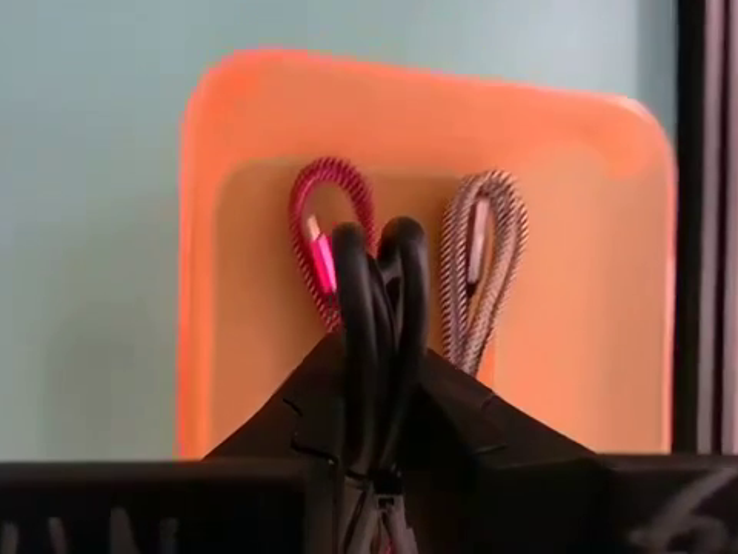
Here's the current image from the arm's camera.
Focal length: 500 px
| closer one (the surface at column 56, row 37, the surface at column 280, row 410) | The surface at column 280, row 410 |
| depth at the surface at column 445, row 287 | 164 millimetres |
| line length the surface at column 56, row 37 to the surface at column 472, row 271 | 145 millimetres |
